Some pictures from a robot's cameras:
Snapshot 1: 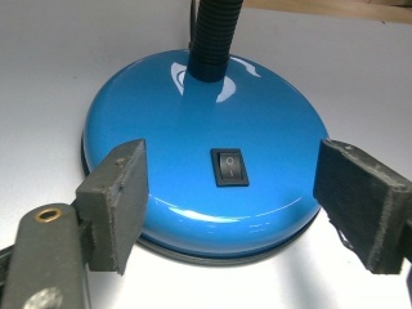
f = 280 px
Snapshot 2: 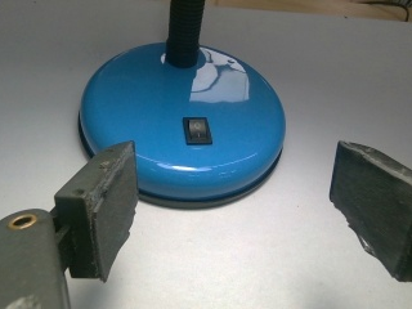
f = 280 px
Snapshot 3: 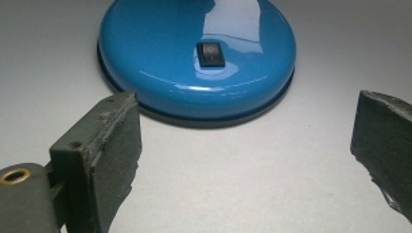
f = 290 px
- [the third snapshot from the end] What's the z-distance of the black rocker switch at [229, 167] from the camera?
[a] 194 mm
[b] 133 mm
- b
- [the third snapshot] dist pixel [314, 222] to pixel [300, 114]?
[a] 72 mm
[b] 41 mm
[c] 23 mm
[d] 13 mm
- a
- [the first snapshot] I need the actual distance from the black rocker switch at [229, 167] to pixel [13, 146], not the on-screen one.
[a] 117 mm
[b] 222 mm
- a
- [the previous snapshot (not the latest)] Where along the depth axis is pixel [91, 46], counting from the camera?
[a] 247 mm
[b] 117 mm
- a
